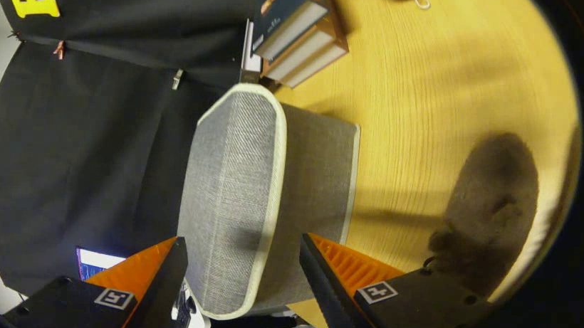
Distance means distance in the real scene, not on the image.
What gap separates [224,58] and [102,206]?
0.98 metres

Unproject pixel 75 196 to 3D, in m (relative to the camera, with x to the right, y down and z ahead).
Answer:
(-0.990, 0.214, 0.739)

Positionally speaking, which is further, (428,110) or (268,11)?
(268,11)

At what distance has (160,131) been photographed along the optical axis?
0.94 metres

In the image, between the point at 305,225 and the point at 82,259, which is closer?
the point at 305,225

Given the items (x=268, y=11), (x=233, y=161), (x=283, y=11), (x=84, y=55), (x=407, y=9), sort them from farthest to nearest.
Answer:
1. (x=84, y=55)
2. (x=268, y=11)
3. (x=283, y=11)
4. (x=407, y=9)
5. (x=233, y=161)

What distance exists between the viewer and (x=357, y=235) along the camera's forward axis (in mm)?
265

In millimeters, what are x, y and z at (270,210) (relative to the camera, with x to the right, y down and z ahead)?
(-16, 44, 187)

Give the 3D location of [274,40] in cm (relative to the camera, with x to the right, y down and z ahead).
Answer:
(-1.8, -20.9, 30.3)

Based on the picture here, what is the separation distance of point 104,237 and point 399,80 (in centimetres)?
128.4

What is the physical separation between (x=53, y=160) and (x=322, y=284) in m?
1.26

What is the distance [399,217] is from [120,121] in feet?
3.69

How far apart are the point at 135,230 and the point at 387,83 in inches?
45.81

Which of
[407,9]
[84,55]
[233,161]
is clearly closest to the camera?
[233,161]

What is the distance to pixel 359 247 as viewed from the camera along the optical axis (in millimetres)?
258

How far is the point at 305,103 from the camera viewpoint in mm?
409

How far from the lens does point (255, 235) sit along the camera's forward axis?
185 mm

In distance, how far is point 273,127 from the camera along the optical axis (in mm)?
195

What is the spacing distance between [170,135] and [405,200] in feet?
3.35

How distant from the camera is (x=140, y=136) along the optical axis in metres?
0.90

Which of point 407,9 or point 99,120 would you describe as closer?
point 407,9

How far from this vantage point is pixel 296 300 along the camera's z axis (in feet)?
0.74

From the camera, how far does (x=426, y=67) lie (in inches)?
8.41
